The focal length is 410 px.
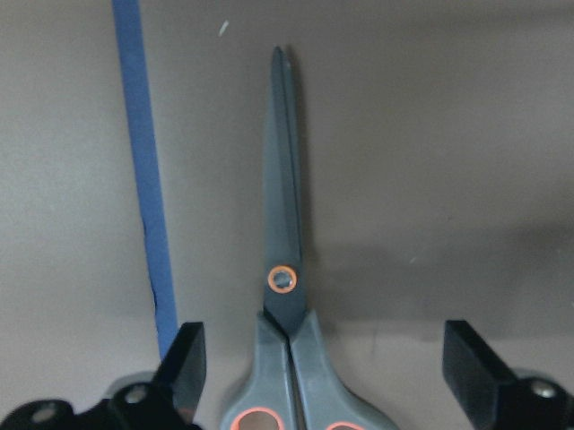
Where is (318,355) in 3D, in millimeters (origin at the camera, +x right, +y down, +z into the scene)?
(11, 54, 158)

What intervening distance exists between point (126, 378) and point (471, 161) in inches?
6.56

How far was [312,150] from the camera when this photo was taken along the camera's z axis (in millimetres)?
153

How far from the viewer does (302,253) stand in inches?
6.32

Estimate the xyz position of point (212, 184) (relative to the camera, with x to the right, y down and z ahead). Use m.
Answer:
(-0.030, -0.011, 0.160)

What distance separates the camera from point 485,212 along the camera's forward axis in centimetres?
14.9

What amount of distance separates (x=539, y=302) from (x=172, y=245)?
0.141 meters

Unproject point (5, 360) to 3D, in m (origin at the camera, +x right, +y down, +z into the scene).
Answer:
(-0.130, 0.067, 0.187)

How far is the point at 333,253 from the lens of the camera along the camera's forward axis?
159 mm

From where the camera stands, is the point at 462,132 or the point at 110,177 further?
the point at 110,177

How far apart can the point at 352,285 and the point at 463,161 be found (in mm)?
61

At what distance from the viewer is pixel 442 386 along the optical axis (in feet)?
0.538

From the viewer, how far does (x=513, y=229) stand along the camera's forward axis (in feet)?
0.487

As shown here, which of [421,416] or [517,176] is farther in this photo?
[421,416]

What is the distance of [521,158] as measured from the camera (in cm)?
14.4

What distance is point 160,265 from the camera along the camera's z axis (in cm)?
16.9

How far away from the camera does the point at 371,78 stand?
0.476ft

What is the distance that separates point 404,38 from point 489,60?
0.029 meters

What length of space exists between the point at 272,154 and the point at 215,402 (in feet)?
0.359

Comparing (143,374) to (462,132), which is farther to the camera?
(143,374)

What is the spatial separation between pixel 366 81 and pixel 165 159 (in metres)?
0.080
